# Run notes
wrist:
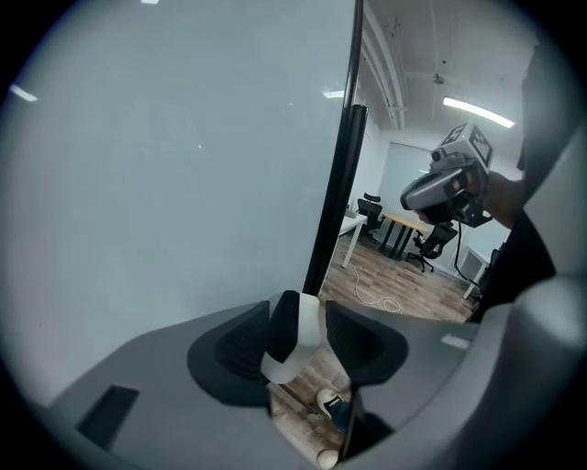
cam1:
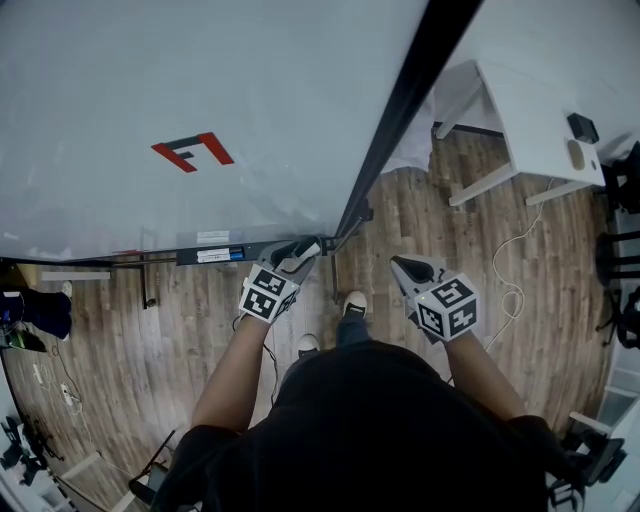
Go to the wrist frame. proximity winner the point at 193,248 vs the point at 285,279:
the point at 193,248
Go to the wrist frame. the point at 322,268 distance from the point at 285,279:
7.3 centimeters
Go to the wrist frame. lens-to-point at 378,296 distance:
145.6 centimeters
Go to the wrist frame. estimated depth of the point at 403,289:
158.9 centimeters
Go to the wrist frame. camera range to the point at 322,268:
20.0 centimeters
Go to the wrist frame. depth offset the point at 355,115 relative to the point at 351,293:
-134.8 centimeters
